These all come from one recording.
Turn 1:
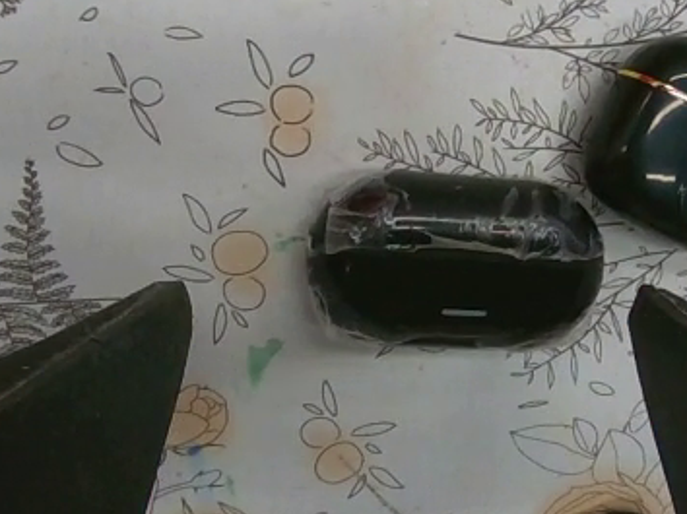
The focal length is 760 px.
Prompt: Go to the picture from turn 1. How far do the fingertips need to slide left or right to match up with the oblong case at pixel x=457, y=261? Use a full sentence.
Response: With respect to the gripper tips, the lateral displacement of the oblong case at pixel x=457, y=261 is 0.010 metres right.

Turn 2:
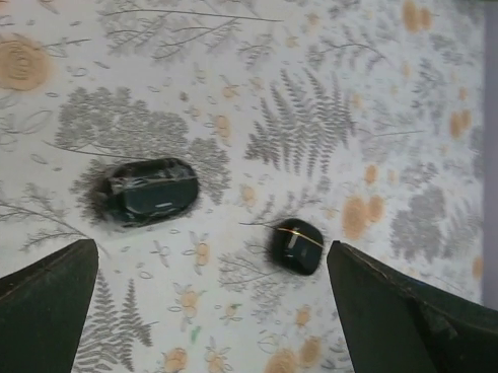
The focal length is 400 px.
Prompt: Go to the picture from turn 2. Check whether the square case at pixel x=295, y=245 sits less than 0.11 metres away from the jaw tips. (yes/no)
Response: No.

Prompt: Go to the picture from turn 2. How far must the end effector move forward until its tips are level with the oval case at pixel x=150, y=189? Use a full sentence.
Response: The fingertips would draw even with the oval case at pixel x=150, y=189 after a forward move of 0.074 metres.

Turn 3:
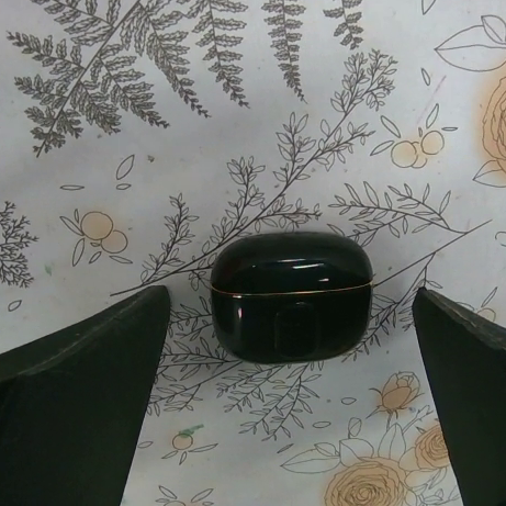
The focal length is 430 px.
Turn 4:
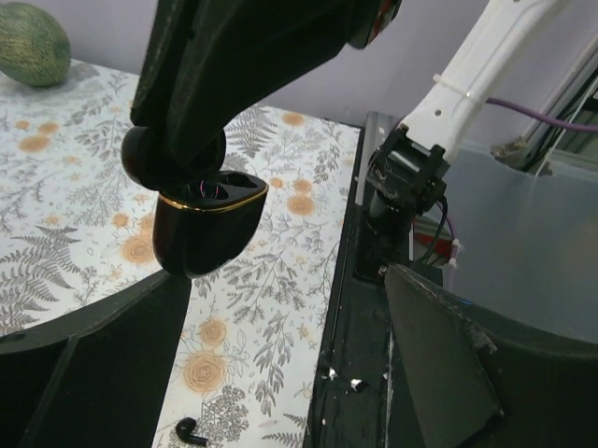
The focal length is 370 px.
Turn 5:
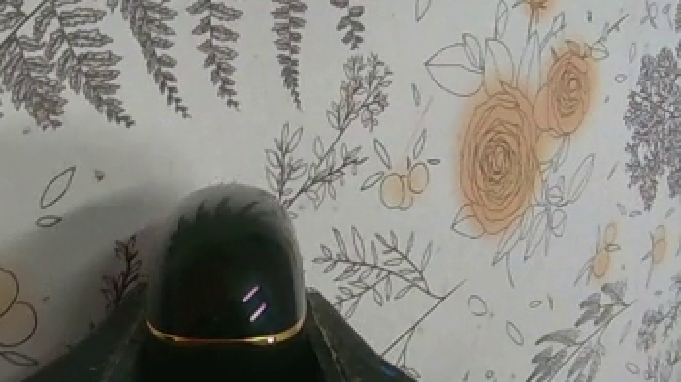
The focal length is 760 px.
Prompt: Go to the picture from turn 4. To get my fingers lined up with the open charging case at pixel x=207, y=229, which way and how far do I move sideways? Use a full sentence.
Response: The TCP must translate sideways to align with the open charging case at pixel x=207, y=229, by 0.024 metres left.

